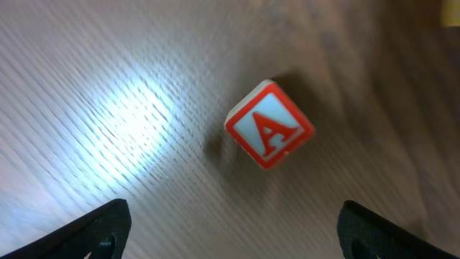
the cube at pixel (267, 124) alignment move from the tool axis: Right 0.017 m, then up 0.029 m
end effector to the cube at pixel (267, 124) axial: 0.023 m
